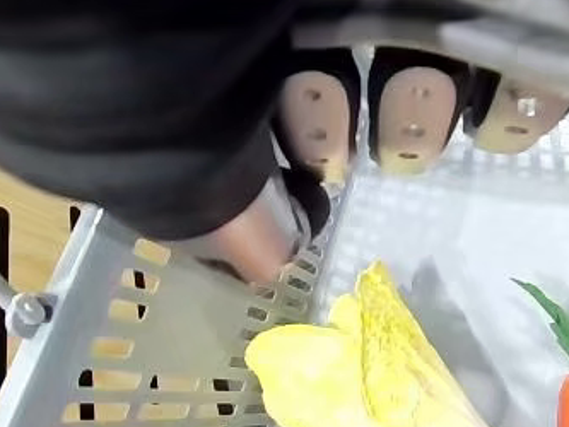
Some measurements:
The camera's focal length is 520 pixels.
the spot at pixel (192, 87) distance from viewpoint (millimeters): 61
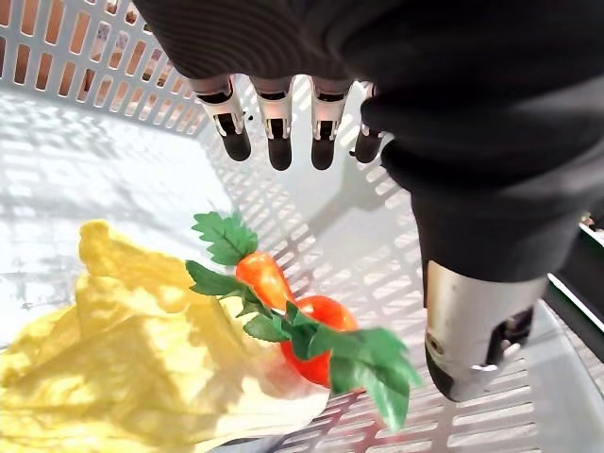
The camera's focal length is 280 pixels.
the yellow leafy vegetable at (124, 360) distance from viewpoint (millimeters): 166
